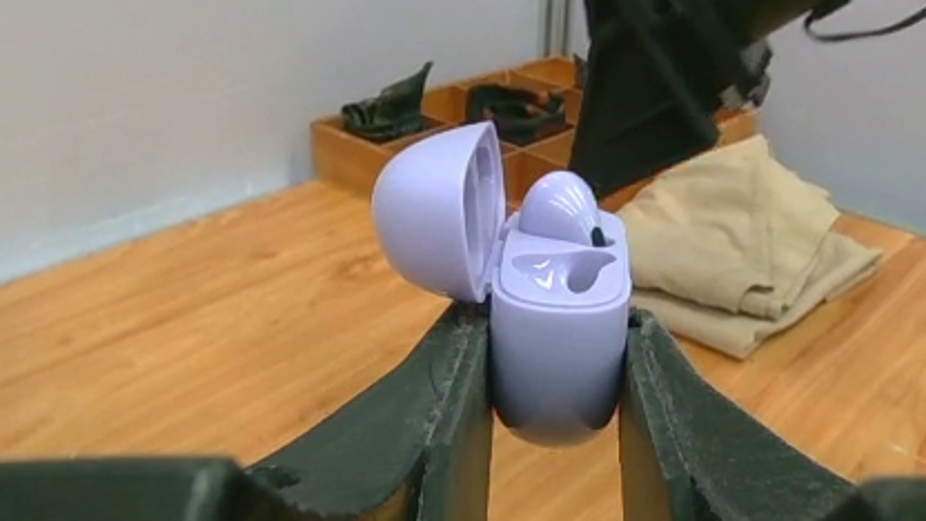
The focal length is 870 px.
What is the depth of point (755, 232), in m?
0.648
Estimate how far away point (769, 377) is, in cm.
54.1
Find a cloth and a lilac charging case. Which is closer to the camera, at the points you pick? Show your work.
Cloth: pixel (737, 248), depth ≈ 63.7 cm
Lilac charging case: pixel (555, 288), depth ≈ 12.3 cm
Compare the depths: 12.3 < 63.7
Answer: lilac charging case
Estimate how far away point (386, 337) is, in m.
0.557
